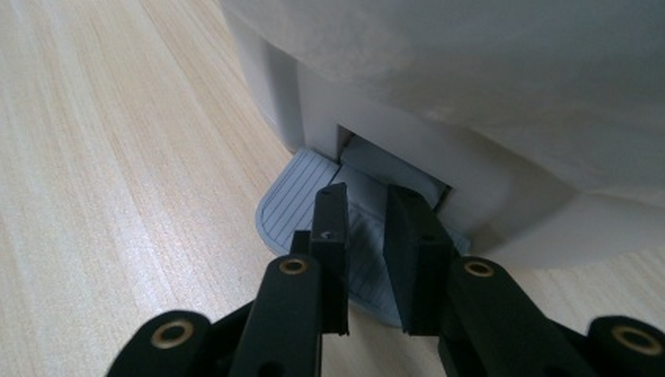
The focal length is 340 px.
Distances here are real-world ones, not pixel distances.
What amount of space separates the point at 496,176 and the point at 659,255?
0.352ft

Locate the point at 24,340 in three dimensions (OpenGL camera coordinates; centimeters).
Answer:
(-9.6, -4.7, -10.6)

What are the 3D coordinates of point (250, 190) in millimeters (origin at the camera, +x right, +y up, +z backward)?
(-31, -1, -131)

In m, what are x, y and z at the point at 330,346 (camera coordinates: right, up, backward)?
(-0.001, -0.051, -0.109)

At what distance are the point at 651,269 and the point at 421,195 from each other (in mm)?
104

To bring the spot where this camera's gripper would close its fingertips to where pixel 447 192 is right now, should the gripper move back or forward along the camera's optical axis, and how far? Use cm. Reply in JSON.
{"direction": "back", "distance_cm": 2.5}

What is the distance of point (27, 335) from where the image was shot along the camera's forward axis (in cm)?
10.7

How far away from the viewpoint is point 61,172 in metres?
0.131

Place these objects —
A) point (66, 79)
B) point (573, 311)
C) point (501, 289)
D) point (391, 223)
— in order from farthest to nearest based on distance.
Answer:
point (66, 79) → point (573, 311) → point (391, 223) → point (501, 289)

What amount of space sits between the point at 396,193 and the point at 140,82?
0.129 m

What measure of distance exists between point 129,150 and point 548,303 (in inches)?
6.58

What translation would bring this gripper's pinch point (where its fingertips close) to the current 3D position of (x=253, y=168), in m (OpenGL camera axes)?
(-0.040, 0.014, -0.023)

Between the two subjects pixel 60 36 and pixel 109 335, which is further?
pixel 60 36

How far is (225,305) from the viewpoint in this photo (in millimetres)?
113

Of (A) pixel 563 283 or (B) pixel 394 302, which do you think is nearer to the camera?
(B) pixel 394 302

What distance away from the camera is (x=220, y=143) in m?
0.139

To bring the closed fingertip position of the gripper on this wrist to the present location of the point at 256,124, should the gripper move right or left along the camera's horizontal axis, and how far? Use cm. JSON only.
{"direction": "left", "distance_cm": 4.1}

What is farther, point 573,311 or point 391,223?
point 573,311

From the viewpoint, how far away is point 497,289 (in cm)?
6.0

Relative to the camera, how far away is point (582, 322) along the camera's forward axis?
115 millimetres

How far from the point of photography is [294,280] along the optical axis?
6.1 centimetres

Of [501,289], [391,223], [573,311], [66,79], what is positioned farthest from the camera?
[66,79]

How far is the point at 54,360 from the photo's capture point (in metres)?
0.104

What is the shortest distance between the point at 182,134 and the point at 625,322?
0.145m

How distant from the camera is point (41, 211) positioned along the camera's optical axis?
0.407ft

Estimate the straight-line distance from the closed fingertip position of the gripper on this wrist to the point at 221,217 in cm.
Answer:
5.1

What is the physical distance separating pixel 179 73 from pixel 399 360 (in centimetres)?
14.8
